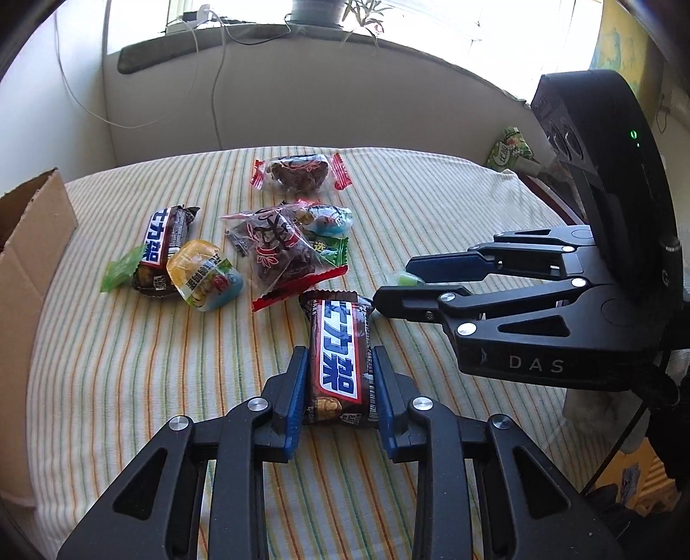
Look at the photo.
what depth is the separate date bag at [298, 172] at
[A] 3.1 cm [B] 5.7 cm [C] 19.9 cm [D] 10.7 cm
[C] 19.9 cm

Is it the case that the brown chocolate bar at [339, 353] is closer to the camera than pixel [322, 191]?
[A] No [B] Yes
[B] Yes

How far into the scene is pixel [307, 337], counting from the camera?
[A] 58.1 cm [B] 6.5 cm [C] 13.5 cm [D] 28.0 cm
[C] 13.5 cm

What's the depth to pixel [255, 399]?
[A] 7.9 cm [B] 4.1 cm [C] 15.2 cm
[A] 7.9 cm

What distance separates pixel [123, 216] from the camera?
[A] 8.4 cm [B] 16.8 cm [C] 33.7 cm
[B] 16.8 cm

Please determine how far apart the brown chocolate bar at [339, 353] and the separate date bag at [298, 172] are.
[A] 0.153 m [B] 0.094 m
[A] 0.153 m

